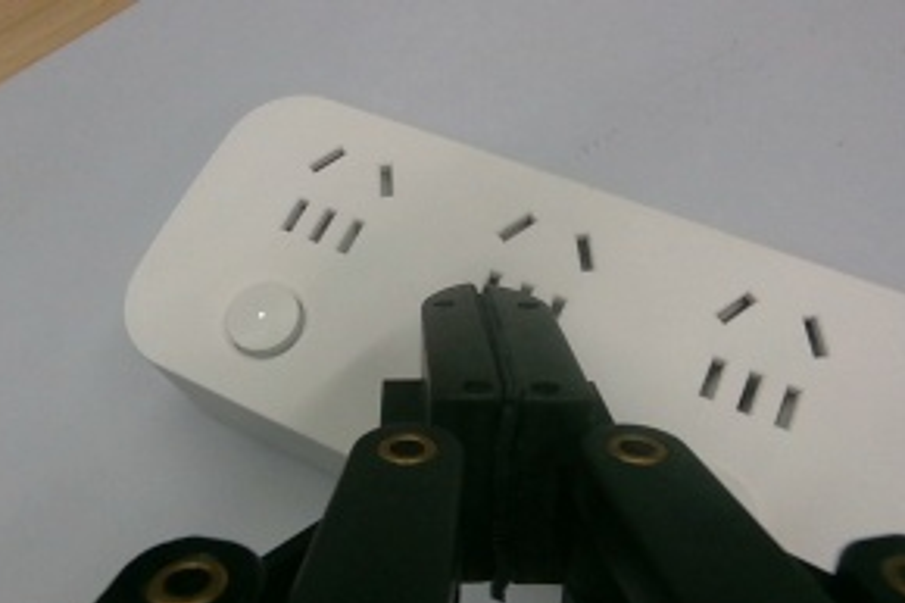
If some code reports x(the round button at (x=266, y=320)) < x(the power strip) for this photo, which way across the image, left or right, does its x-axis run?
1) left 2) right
2) right
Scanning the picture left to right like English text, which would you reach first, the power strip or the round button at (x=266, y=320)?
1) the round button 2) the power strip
1) the round button
